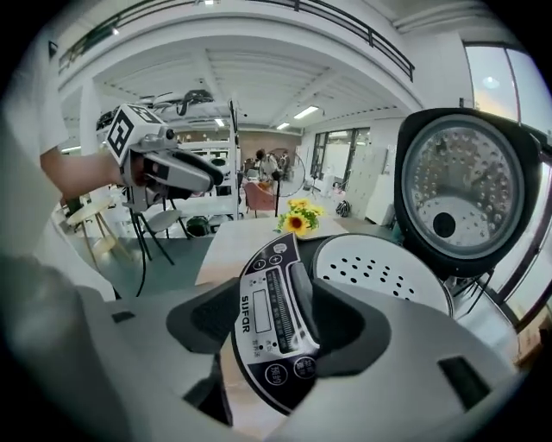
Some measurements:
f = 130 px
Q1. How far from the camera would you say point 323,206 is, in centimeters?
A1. It's about 381.8 centimeters away.

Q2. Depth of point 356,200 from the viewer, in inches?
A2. It's 120.3 inches away.

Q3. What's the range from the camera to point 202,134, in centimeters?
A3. The depth is 449.0 centimeters.

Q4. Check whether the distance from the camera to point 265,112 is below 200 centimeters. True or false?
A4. False

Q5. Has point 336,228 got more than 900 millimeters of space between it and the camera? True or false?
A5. False

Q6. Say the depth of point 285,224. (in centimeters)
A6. About 48.1 centimeters from the camera.

